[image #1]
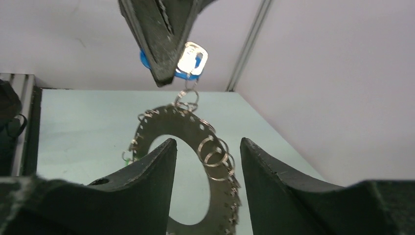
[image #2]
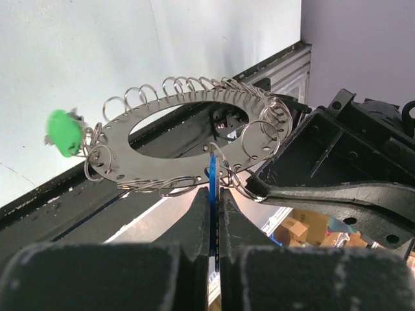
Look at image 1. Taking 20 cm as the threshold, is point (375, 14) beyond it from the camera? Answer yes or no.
Yes.
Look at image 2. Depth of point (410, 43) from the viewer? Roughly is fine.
59 cm.
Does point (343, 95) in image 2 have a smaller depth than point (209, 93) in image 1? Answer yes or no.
Yes.
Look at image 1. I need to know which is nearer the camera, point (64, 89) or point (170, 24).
Point (170, 24).
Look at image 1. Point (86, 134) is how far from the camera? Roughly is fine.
50 cm.
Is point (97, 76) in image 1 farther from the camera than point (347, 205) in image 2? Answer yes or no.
Yes.
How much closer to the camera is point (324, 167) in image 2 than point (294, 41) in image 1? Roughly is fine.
55 cm.
